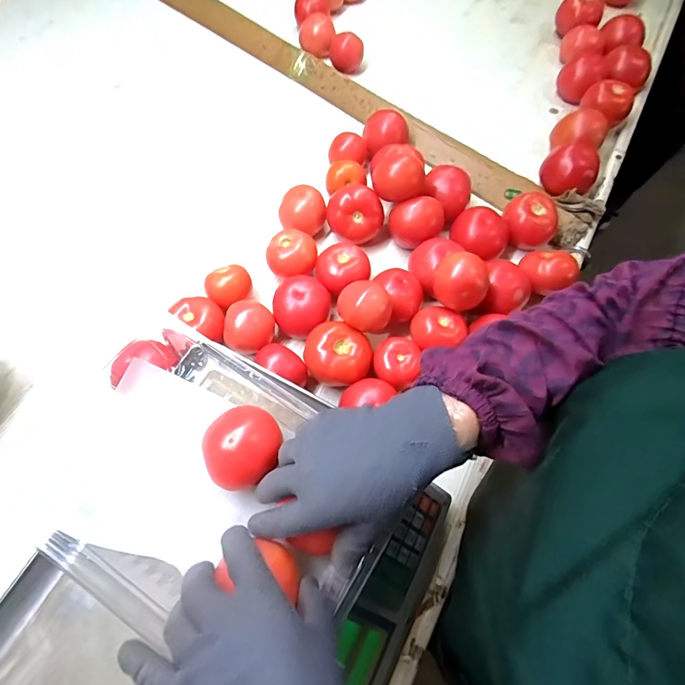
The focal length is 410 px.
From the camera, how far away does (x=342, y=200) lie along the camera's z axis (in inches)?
22.40

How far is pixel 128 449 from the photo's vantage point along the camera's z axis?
1.289 feet

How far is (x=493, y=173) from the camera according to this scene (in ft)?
2.18

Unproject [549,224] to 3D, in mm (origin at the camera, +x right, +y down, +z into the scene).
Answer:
(293, -168, 585)

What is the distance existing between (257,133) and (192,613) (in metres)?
0.78

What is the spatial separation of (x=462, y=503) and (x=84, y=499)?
15.12 inches

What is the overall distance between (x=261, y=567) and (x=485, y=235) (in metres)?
0.49

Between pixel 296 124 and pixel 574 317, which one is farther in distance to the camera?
pixel 296 124

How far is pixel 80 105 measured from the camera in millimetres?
724

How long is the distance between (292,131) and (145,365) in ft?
1.94

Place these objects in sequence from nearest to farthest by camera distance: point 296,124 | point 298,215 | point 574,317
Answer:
point 574,317
point 298,215
point 296,124

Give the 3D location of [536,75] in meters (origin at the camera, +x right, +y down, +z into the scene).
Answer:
(0.379, -0.522, 0.808)

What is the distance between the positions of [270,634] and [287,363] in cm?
29.1

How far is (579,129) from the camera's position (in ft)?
2.21

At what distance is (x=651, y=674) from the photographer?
145 mm

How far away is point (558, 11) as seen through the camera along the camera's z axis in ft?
2.86

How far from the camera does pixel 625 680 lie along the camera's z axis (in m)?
0.16

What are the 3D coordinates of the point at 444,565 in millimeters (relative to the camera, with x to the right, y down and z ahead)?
(109, 239, 442)

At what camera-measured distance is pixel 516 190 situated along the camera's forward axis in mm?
646

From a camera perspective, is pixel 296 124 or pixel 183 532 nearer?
pixel 183 532

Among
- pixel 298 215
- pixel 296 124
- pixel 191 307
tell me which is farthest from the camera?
pixel 296 124

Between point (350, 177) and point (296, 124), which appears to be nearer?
point (350, 177)

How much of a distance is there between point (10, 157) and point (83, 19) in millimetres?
376
